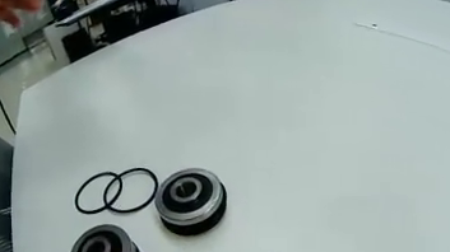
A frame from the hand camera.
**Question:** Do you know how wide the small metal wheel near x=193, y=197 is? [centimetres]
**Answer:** 4.2 centimetres

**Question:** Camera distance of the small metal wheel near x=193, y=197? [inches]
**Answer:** 5.9 inches

